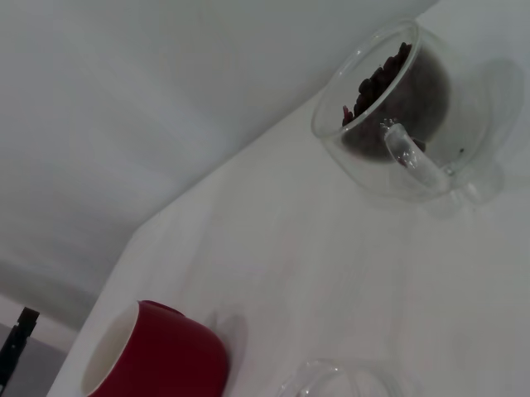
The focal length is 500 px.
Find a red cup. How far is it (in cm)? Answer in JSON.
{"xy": [153, 351], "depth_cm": 33.9}
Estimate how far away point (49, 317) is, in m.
1.520
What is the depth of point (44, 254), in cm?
118.1
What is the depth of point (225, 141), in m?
0.738
